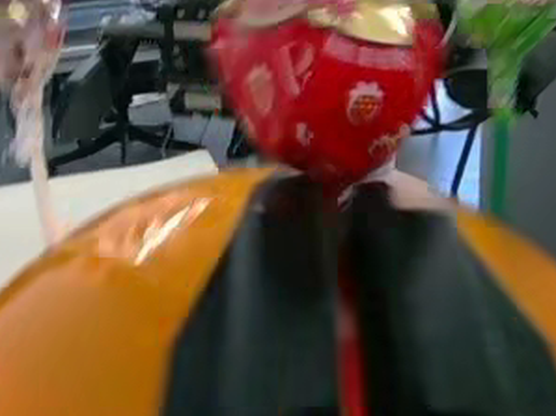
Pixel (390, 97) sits 3.5 in from the camera.
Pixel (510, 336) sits 2.8 in from the camera.
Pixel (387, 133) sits 3.6 in from the camera.
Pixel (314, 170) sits 3.5 in from the camera.
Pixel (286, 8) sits 3.6 in from the camera.
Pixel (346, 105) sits 3.5 in from the camera.
